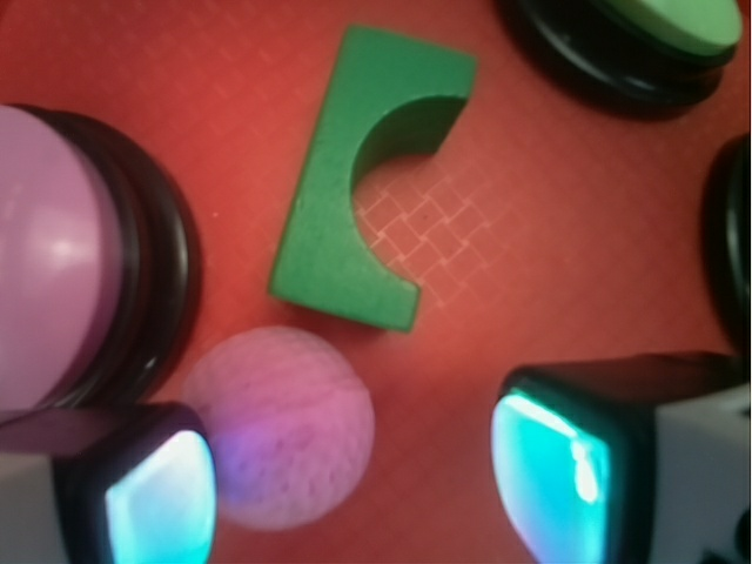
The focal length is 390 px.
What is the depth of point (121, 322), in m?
0.080
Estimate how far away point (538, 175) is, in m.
0.109
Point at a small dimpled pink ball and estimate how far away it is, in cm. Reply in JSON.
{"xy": [283, 405], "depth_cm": 6.9}
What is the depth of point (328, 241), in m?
0.074
